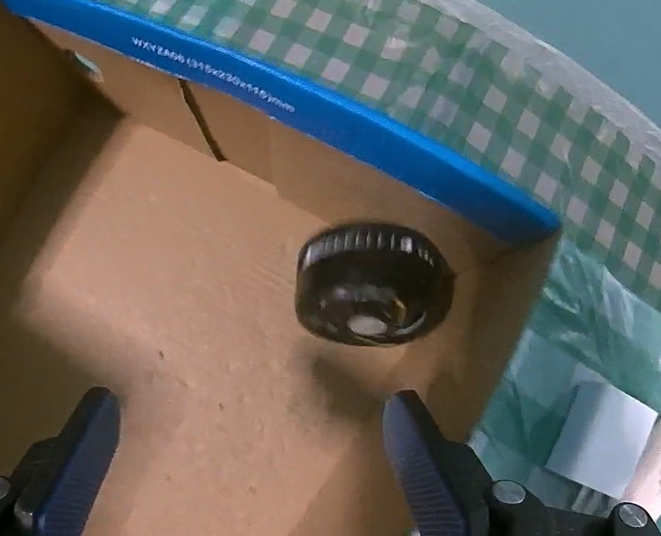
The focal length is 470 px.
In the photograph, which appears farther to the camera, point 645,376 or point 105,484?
point 645,376

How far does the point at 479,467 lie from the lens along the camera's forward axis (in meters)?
0.09

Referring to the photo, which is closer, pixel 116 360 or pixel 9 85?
pixel 9 85

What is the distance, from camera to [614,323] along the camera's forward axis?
227mm

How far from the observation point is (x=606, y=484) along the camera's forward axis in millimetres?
189

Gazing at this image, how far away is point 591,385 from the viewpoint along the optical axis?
0.684ft

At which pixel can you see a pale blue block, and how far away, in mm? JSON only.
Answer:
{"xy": [604, 433], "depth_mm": 192}

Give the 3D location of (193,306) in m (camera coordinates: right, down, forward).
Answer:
(-0.065, 0.018, 0.215)

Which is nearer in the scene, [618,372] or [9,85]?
[9,85]

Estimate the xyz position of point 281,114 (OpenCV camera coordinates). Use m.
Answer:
(-0.014, -0.046, 0.135)

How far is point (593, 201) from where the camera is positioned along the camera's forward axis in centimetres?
60.2

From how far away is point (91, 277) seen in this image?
21.3 centimetres

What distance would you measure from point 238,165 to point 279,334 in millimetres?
85

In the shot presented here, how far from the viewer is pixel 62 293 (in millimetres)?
211

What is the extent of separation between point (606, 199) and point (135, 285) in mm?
648

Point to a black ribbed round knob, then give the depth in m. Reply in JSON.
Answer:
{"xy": [372, 286], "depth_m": 0.162}

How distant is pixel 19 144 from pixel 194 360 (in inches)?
5.65

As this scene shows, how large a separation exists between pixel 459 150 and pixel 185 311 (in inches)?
18.63

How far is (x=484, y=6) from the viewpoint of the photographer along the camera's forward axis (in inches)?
22.81
